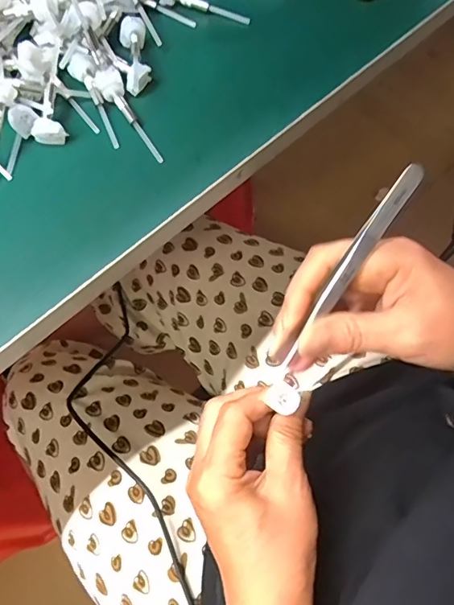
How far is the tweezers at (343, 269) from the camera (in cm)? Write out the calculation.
Edge pixels: (419, 164), (278, 368)
Actual size parallel to the image plane ≈ 12.7 cm
Size in the image = √((419 − 278)² + (368 − 164)²) = 248 px
Focal length ≈ 470 px
Distance from the camera = focal length × actual size / size in the image = 470 × 12.7 / 248 = 24.1 cm
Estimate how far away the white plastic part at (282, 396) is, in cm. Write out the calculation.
Edge pixels: (286, 375), (286, 416)
Actual size parallel to the image plane ≈ 2.3 cm
Size in the image = 416 − 375 = 41 px
Distance from the camera = focal length × actual size / size in the image = 470 × 2.3 / 41 = 26.4 cm
